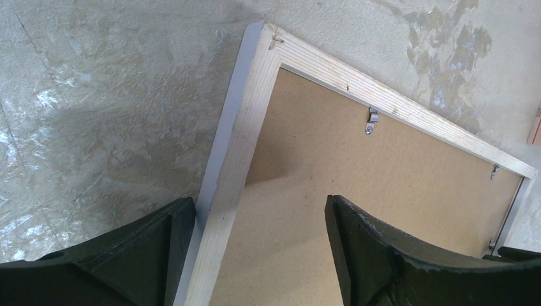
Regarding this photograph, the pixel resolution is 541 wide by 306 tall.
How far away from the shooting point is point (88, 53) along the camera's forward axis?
11.4 cm

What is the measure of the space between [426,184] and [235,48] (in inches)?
8.48

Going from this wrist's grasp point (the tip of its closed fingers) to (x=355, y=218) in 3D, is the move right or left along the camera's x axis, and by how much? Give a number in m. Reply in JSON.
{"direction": "right", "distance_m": 0.040}

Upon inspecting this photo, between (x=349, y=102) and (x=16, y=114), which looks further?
(x=349, y=102)

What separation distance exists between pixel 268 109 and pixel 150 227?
85 millimetres

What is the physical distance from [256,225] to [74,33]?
130 millimetres

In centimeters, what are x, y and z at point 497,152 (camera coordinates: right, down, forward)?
(25.2, -0.3, 30.7)

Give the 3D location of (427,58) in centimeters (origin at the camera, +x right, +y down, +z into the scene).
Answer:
(12.5, -8.0, 22.3)

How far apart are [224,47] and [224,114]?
0.034m

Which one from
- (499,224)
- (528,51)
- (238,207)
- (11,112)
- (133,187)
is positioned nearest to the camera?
(11,112)

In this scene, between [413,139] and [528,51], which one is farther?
[528,51]

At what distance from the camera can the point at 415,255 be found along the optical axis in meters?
0.070

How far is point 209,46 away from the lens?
0.137 meters

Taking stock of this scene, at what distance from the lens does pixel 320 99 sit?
16.9cm

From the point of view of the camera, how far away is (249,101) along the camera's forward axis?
0.450 ft

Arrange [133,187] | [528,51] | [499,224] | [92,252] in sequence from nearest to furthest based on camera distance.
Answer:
1. [92,252]
2. [133,187]
3. [528,51]
4. [499,224]

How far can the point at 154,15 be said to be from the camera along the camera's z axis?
12.2cm

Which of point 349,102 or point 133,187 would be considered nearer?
point 133,187

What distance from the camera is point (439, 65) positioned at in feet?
0.764

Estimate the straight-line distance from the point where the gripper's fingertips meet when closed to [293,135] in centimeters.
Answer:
4.5

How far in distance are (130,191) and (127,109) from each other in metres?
0.040

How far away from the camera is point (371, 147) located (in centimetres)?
20.4

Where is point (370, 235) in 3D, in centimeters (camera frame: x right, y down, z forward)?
(3.2, 2.6, 9.0)

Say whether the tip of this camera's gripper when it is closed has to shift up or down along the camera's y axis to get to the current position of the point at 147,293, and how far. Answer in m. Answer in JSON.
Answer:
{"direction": "down", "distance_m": 0.023}

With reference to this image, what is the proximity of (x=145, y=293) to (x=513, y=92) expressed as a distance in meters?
0.407

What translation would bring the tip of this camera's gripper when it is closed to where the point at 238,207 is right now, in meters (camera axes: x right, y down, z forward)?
(-0.013, 0.005, 0.010)

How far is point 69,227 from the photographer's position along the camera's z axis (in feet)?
0.412
